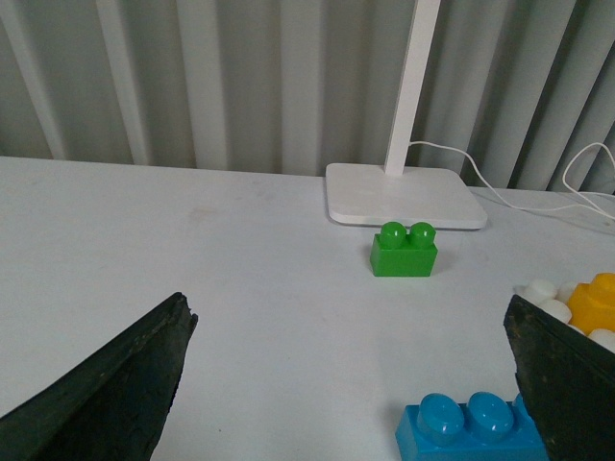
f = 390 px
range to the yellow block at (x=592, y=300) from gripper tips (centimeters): 34
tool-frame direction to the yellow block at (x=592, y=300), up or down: down
